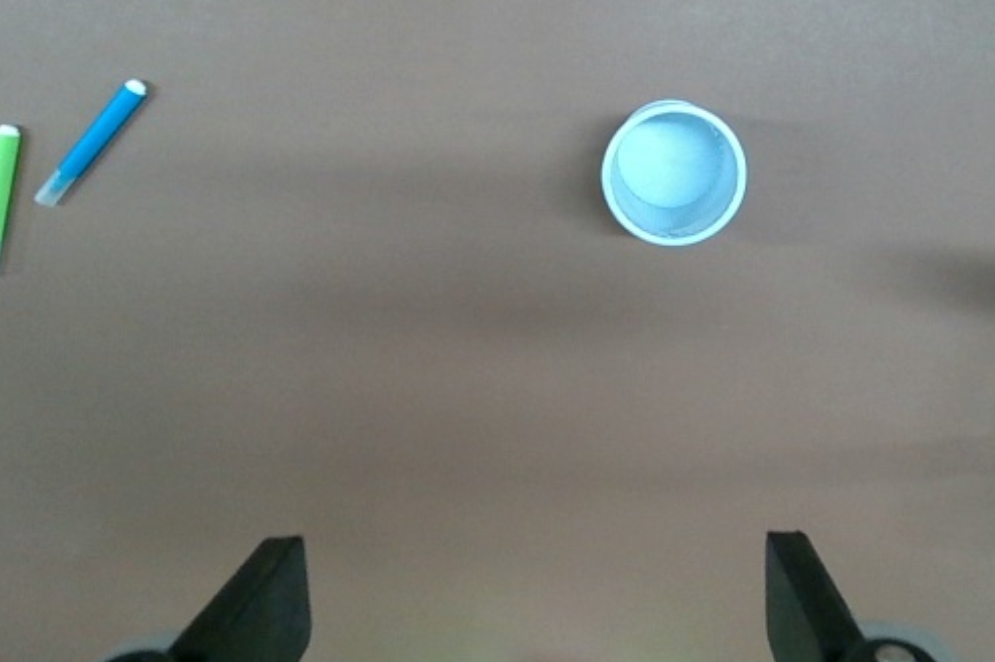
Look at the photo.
Query: Find the distance between the light blue cup and the camera.
Result: 578 mm
Query: in gripper frame, up/down to the light blue cup?
Result: 87 mm up
Query: The light blue cup sits on which side of the fingers, left or right?
Result: right
